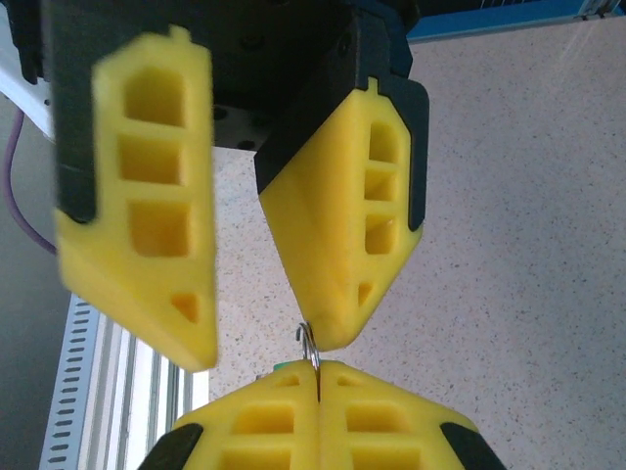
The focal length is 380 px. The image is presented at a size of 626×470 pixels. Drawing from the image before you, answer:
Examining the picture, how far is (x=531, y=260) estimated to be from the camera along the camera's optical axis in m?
0.45

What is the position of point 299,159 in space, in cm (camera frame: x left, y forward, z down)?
(0.4, 11.1, -2.3)

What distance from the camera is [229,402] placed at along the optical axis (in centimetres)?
7.1

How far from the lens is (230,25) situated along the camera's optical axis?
8.9 cm

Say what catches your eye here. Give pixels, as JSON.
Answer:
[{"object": "keyring", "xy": [309, 343]}]

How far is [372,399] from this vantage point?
72 mm

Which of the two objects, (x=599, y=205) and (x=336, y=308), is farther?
(x=599, y=205)

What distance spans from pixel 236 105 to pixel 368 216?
57mm

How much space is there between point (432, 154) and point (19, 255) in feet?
1.89

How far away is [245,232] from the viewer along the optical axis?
0.49m

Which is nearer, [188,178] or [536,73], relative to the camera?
[188,178]

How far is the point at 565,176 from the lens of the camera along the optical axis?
49.6 centimetres

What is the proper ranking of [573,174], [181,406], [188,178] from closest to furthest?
[188,178] < [181,406] < [573,174]

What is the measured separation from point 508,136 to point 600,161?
0.12 meters

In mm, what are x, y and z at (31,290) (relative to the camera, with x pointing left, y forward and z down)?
(362, 485, 66)

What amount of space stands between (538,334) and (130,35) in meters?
0.46

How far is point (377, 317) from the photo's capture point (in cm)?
43.0

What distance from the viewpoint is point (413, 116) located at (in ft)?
0.33
